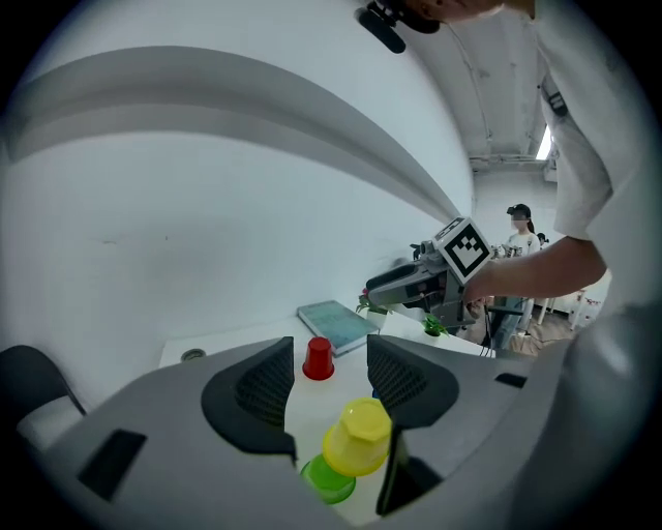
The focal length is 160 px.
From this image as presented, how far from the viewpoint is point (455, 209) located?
1.38 meters

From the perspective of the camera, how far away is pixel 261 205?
0.42m

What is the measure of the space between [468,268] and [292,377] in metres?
0.23

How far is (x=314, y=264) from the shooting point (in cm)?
57.4

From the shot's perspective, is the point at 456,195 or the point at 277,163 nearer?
the point at 277,163

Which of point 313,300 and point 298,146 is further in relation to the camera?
point 313,300

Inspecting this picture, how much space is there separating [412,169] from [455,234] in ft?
2.66

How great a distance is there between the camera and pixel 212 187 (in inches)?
12.98

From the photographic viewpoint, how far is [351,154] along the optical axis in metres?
0.58

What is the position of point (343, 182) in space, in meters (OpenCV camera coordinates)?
(0.056, -0.324, 0.589)

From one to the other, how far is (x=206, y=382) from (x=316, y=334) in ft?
1.48

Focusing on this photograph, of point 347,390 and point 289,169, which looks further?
point 289,169

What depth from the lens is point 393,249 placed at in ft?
2.95

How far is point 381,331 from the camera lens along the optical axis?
0.48 metres

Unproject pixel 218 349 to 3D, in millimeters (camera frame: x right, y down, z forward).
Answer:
(-293, 229, 329)

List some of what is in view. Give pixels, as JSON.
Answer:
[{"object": "green cup", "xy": [329, 479]}, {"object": "yellow cup", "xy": [357, 438]}]

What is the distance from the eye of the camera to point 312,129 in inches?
18.16

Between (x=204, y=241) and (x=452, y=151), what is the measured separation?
2.20 m
